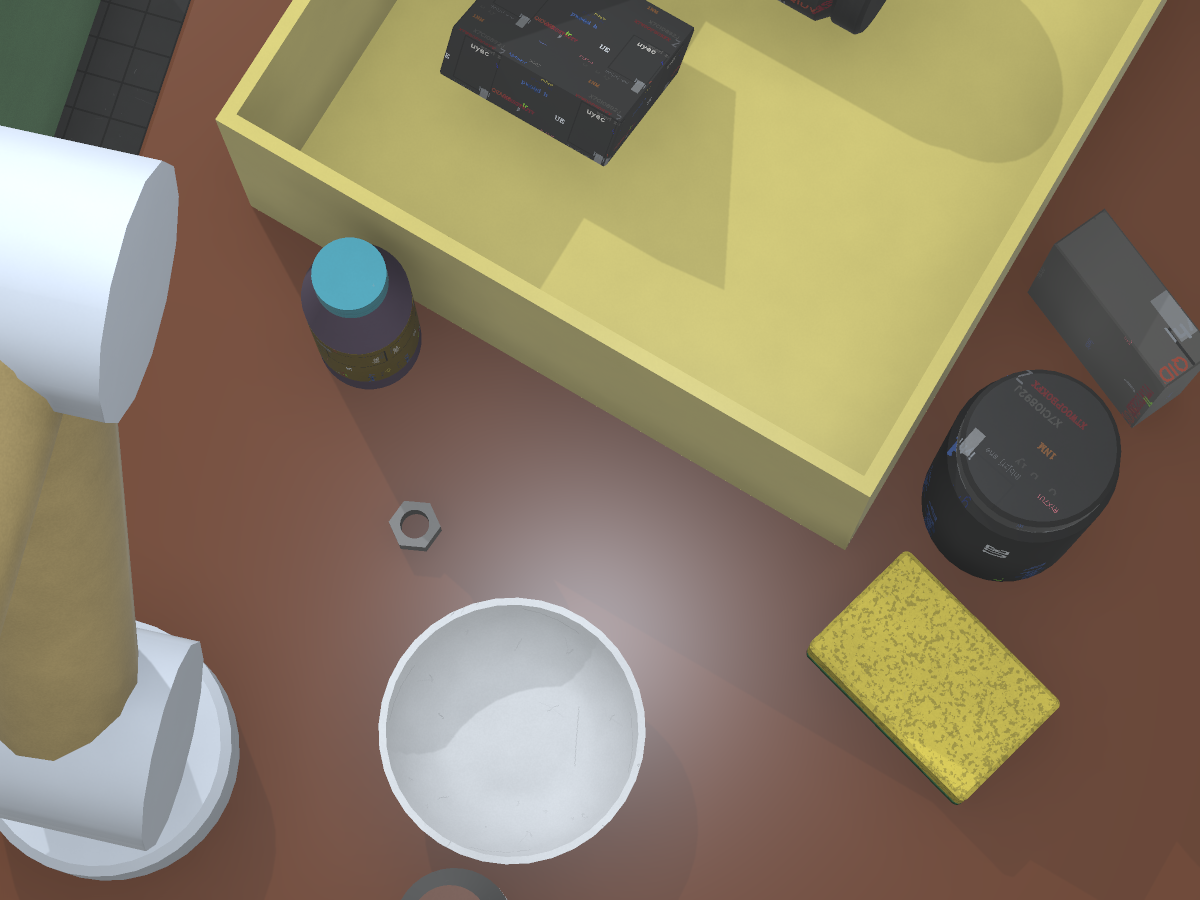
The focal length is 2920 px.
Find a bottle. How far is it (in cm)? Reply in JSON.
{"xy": [361, 313], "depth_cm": 116.9}
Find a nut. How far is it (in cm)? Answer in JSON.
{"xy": [411, 510], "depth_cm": 124.4}
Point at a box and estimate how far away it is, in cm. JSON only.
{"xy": [569, 64], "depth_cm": 123.6}
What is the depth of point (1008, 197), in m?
1.279
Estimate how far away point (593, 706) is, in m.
1.228
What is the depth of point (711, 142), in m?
1.284
